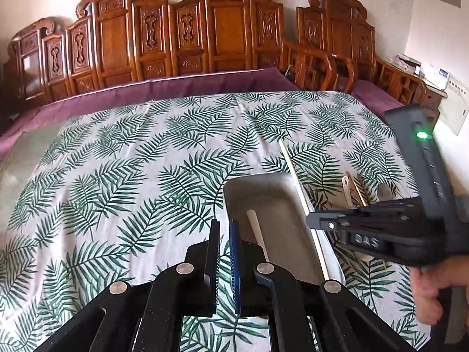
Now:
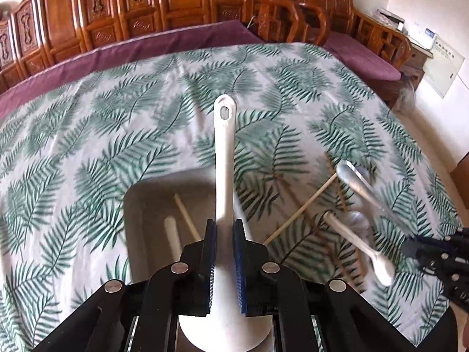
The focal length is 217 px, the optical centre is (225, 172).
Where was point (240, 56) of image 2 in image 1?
[287, 100]
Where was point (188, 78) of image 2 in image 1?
[249, 114]
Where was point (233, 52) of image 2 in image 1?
[282, 97]
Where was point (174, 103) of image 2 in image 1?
[241, 131]
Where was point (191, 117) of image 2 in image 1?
[257, 143]
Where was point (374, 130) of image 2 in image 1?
[394, 160]
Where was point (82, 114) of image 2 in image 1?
[157, 130]
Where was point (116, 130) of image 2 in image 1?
[195, 146]
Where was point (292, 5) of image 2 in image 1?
[326, 56]
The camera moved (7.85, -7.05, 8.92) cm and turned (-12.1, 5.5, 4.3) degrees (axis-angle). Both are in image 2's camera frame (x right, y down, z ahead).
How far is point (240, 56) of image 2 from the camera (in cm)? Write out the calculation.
In image 1: (287, 100)
Lens distortion: too large to triangulate
Depth by eye ≈ 51.8 cm
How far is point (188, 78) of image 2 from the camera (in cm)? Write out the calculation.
In image 1: (249, 114)
Lens distortion: too large to triangulate
Depth by eye ≈ 44.7 cm
